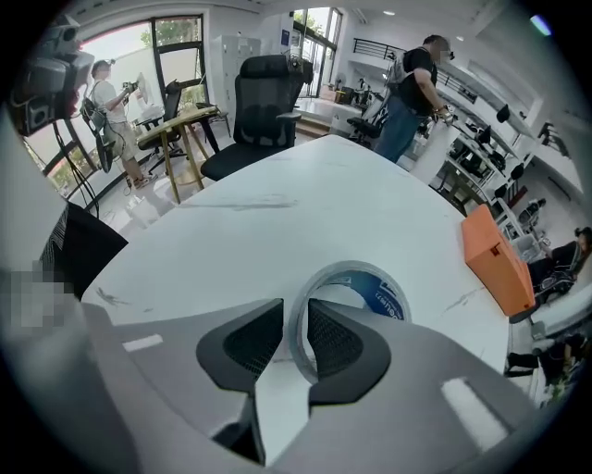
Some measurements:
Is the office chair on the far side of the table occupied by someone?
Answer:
No, it's empty.
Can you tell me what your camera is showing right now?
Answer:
A fisheye view over a white table shows two dark gripper fingertips at a roll of tape, with an orange box at the table's edge and several people and office chairs in a bright workspace behind.
Depth estimate for point (323, 216), please. Reply in plain English.
Answer:
0.186 metres.
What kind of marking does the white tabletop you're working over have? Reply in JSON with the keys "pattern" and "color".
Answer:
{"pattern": "marble-like veins", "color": "grey"}
Is it the case that point (292, 201) lies farther from the camera than point (308, 257)?
Answer:
Yes
Depth of the roll at (381, 294) from the viewer? Reply in plain English.
Answer:
I'd estimate 0.103 metres.
How far away does point (347, 106) sit from the point where this was shot? Reply in plain English.
Answer:
That's 2.231 metres.
